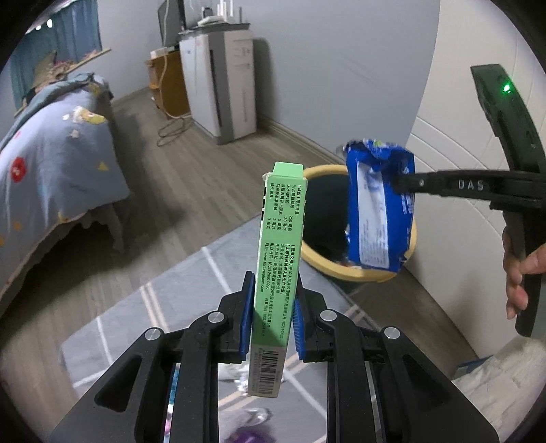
(1) Need the camera-distance difference: the yellow-rimmed trash bin at pixel (321, 172) minus the tall green carton at pixel (279, 245). In cm, please.
Solution: 32.9 centimeters
(2) depth of the surface at (263, 54)
In cm, please.
Solution: 73.3 centimeters
(3) The white appliance at pixel (225, 89) — depth? In cm, please.
Solution: 76.7 centimeters
